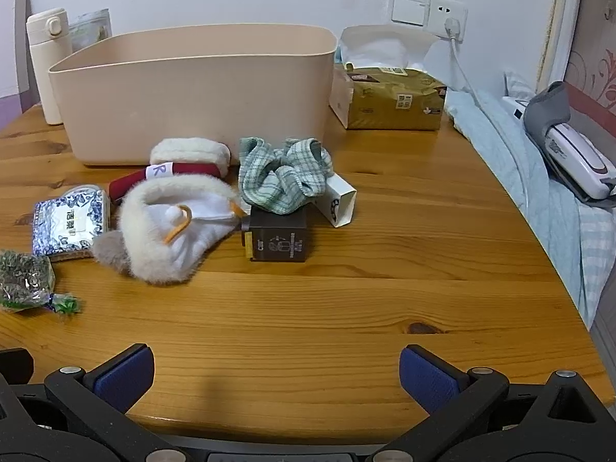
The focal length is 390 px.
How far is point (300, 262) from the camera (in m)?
0.273
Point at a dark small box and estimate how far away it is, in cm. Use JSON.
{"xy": [277, 237], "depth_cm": 25.8}
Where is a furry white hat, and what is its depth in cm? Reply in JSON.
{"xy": [172, 232], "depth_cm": 24.7}
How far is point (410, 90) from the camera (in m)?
0.417
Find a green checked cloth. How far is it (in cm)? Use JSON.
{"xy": [285, 175], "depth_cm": 25.5}
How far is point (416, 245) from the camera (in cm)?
29.0
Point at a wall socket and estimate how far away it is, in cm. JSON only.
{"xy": [440, 18], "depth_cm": 62.4}
